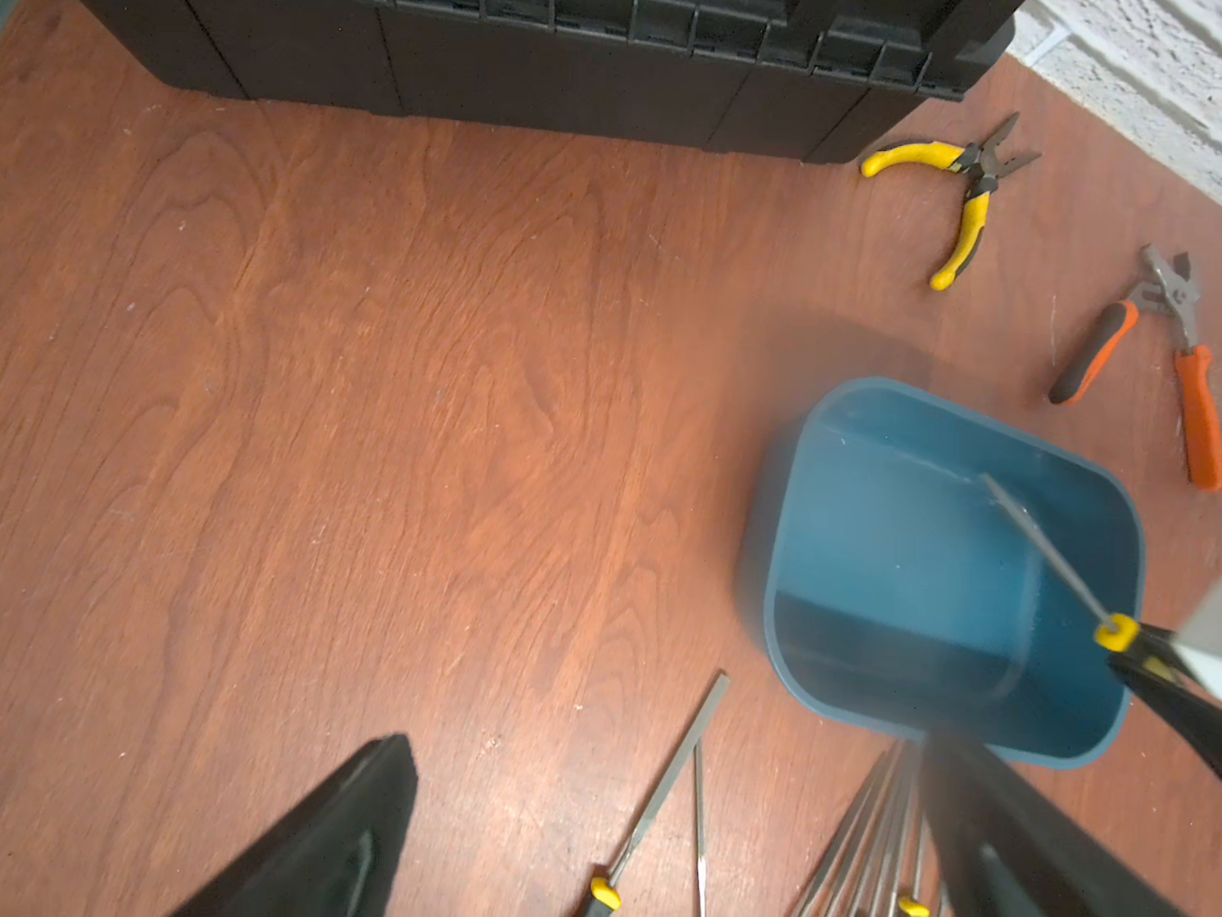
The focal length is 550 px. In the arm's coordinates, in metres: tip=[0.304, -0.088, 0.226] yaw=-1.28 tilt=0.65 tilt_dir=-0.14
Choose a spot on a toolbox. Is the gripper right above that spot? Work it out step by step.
Toolbox: pixel (494, 18)
Spot straight below the gripper: (554, 584)
Gap right in the picture ≈ -0.036 m
Gap up in the picture ≈ 0.217 m
Picture right, in the arm's axes = (cos(yaw), sin(yaw)) = (cos(-1.28), sin(-1.28)) = (0.287, -0.958)
Picture up, in the arm's axes = (-sin(yaw), cos(yaw)) = (0.958, 0.287)
Move = gap right × picture right + gap up × picture up = -0.036 × (0.287, -0.958) + 0.217 × (0.958, 0.287) = (0.198, 0.097) m
Target = tip + move = (0.304, -0.088) + (0.198, 0.097) = (0.502, 0.009) m
Length of the move = √(0.198² + 0.097²) = 0.220 m
Lined up (within 0.02 m)? 0.220 ≥ 0.02, so no
